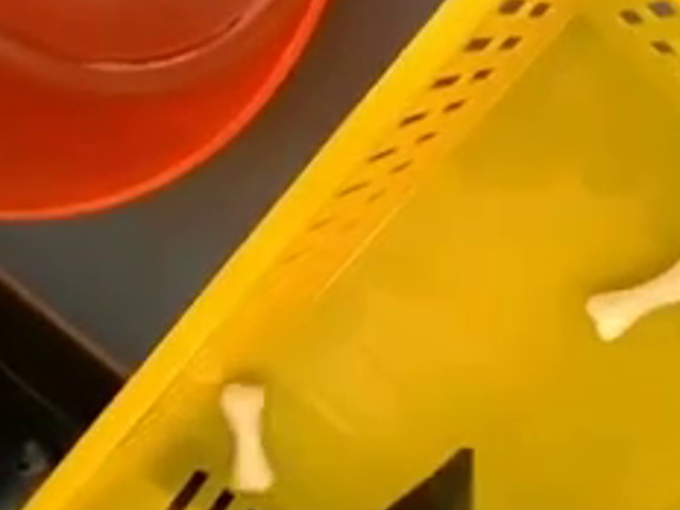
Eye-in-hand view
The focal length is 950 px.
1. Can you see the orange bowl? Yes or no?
yes
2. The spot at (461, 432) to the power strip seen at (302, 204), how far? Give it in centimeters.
no power strip in this image
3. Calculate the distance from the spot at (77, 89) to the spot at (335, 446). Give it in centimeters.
8.6 cm
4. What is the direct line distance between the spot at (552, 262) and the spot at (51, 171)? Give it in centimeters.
8.8 cm
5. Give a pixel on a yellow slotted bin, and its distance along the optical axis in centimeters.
(441, 332), 18.8 cm
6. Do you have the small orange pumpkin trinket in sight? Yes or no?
no
